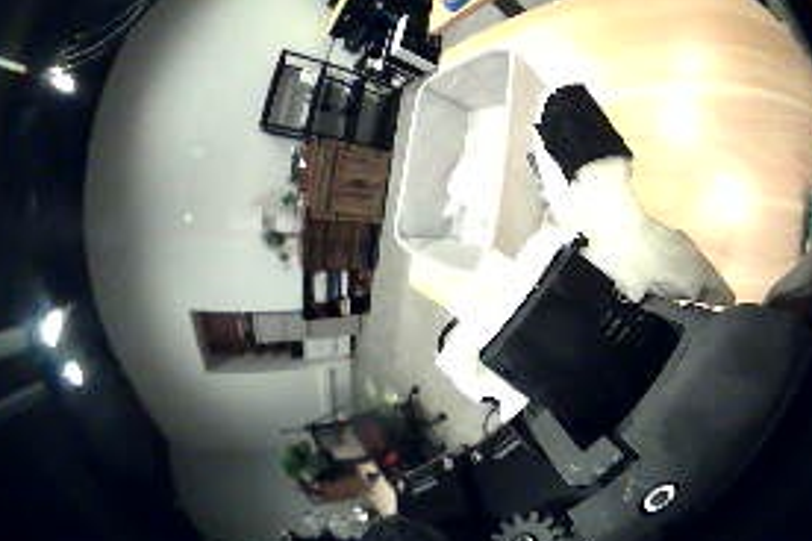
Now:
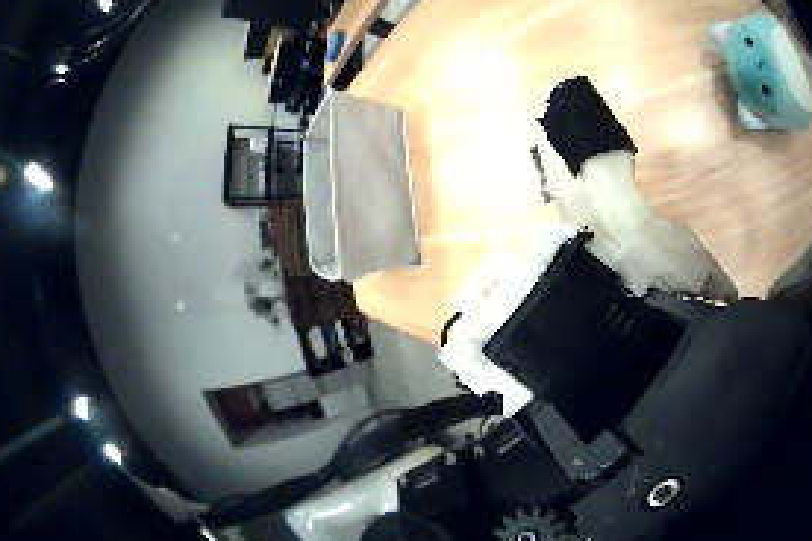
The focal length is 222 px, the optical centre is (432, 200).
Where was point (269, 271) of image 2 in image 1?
[290, 207]
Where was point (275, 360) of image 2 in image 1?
[273, 295]
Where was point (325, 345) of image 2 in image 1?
[327, 291]
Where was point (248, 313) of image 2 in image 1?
[258, 243]
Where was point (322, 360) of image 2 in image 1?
[320, 305]
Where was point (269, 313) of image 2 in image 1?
[279, 248]
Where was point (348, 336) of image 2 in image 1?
[351, 287]
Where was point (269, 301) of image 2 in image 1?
[283, 236]
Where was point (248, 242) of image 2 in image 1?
[276, 173]
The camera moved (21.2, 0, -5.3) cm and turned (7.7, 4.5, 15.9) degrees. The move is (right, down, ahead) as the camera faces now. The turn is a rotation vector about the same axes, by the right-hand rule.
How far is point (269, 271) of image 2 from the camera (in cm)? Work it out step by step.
Same point in image 1: (290, 207)
Lens distortion: too large to triangulate
Estimated depth ≈ 202.7 cm
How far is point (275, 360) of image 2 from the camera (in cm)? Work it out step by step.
Same point in image 1: (273, 295)
Lens distortion: too large to triangulate
Estimated depth ≈ 178.2 cm
